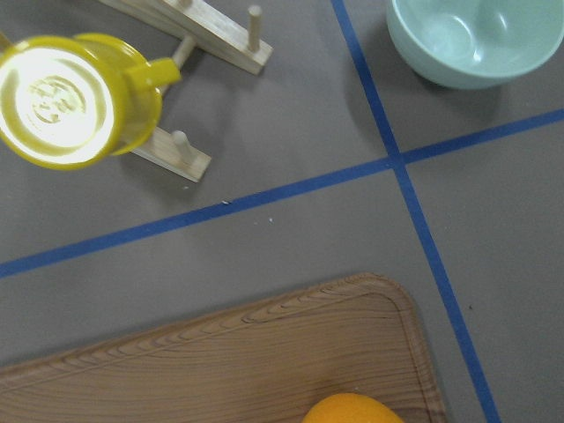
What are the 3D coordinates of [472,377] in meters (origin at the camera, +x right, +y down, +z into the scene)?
(0.134, 0.115, 0.286)

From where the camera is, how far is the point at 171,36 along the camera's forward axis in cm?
32.2

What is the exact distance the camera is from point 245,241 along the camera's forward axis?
295mm

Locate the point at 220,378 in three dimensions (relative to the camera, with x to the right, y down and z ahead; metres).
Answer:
(-0.039, 0.105, 0.261)

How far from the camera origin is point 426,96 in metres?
0.327

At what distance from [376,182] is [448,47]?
0.425 feet

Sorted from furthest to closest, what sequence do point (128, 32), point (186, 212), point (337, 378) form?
1. point (128, 32)
2. point (186, 212)
3. point (337, 378)

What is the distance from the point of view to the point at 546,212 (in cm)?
31.5

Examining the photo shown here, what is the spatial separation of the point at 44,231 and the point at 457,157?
1.018 feet

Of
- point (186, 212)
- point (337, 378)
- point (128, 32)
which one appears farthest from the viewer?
point (128, 32)

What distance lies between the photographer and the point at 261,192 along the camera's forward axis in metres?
0.303

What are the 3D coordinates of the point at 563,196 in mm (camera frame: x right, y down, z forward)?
(220, -13, 318)

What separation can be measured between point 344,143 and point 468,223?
0.112 meters

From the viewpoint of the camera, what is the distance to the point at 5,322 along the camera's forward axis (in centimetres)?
27.1

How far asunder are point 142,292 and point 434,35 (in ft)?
0.988

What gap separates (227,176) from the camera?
30.4 centimetres

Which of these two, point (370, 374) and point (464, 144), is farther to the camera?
point (464, 144)

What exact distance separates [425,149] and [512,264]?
4.26 inches

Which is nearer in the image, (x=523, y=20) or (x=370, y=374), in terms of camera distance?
(x=370, y=374)

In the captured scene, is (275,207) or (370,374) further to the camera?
(275,207)

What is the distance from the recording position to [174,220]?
294 mm

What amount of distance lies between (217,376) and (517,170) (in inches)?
10.70

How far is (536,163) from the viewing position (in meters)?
0.322
